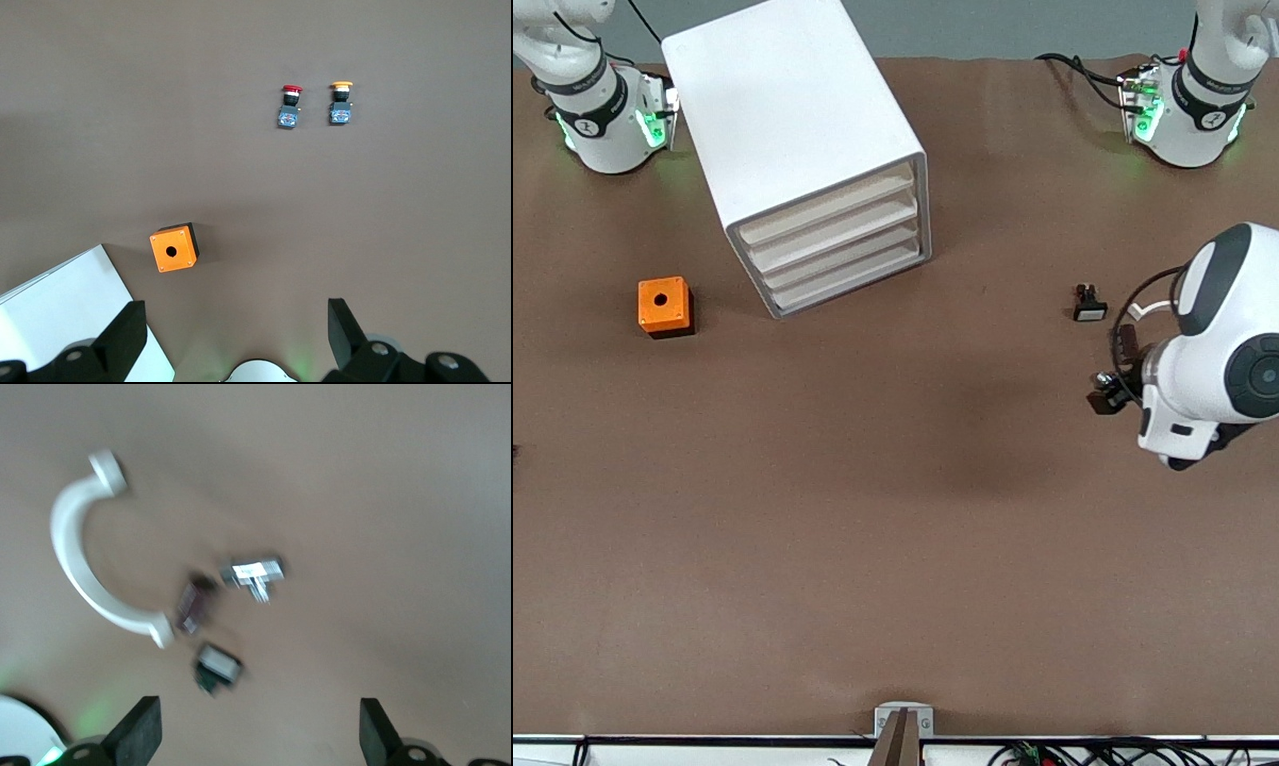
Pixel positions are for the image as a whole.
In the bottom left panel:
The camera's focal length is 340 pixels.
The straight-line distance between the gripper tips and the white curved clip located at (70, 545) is 12.0 in.
